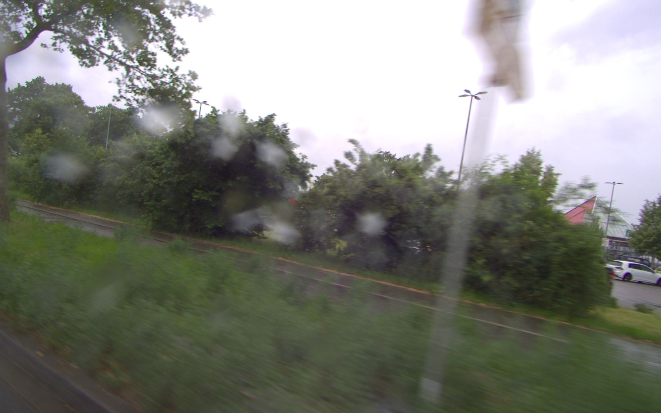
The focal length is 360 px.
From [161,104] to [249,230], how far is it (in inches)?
248

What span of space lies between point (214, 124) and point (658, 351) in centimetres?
1381

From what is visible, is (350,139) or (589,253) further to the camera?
(350,139)

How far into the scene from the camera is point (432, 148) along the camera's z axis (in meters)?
11.1

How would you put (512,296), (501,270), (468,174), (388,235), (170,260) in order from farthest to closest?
(388,235) → (468,174) → (501,270) → (512,296) → (170,260)

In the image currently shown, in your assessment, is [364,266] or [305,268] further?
[364,266]

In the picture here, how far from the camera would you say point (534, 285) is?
8.44 m

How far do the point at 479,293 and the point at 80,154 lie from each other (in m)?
20.5

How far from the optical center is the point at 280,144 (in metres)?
13.9

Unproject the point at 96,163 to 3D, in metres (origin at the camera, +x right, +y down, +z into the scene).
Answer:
(-12.75, -2.23, 19.43)

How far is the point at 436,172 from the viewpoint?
11.9m

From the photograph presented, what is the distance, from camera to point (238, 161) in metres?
14.4

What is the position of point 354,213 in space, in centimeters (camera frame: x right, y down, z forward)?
(75, 22, 1110)

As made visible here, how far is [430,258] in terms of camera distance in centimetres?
1035

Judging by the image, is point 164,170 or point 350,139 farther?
point 164,170

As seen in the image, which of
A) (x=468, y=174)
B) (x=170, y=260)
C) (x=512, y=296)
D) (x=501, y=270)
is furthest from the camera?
(x=468, y=174)

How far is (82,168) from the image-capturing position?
18919 millimetres

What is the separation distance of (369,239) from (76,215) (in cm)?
1412

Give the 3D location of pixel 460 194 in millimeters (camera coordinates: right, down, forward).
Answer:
(3805, -332, 10577)

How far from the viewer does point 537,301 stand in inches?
344

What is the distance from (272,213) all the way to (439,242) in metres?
8.55

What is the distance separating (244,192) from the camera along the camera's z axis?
13.6 m

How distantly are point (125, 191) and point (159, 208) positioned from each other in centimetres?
484
